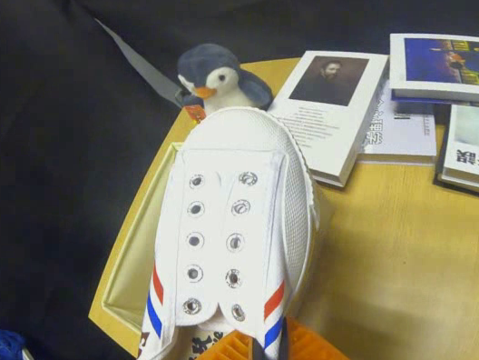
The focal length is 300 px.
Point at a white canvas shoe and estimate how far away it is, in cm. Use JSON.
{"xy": [239, 214], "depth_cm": 12.6}
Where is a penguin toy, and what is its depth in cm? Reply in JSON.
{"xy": [223, 86], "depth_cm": 43.9}
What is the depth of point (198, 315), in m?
0.119
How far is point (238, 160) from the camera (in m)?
0.133
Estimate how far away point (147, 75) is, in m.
1.061
